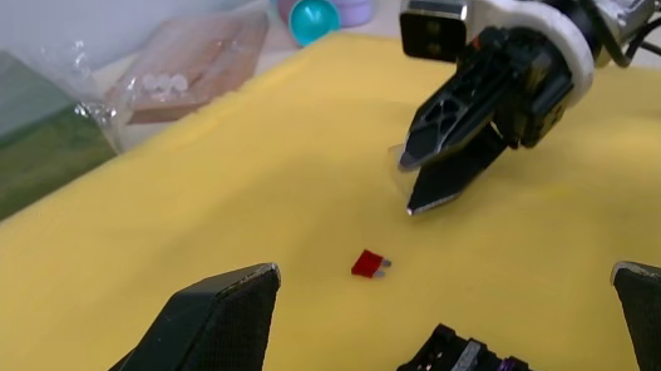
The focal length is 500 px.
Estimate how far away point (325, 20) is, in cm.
62.3
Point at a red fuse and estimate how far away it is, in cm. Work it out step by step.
Position in the image: (369, 263)
Edge pixels: (358, 259), (384, 275)
Size in pixels = √((384 - 358)² + (275 - 259)²) = 31 px
True size ≈ 1.7 cm
Distance from the camera = focal length · true size / size in pixels = 500 · 1.7 / 31 = 27.4 cm
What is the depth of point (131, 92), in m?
0.502
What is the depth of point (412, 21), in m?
0.288
